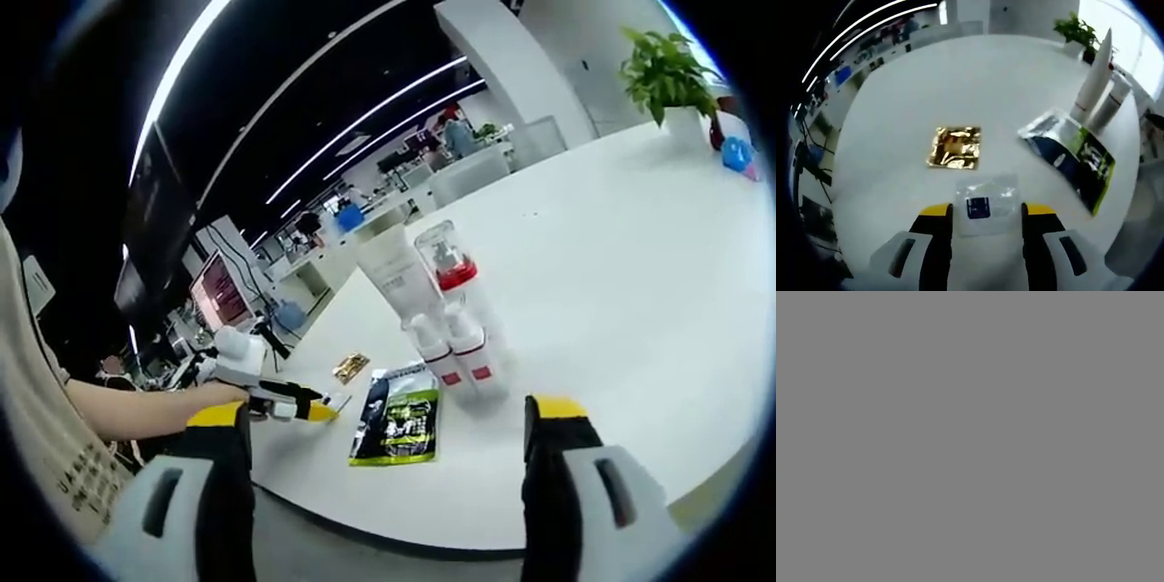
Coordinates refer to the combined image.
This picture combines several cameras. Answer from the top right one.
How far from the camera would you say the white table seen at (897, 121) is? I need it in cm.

19.4 centimetres

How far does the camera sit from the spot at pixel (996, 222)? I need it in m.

0.114 metres

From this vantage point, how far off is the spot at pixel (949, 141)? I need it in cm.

16.6 centimetres

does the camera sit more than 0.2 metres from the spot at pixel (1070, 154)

Nope

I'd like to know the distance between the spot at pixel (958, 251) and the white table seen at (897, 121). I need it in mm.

223 millimetres

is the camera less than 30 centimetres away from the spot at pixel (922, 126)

Yep

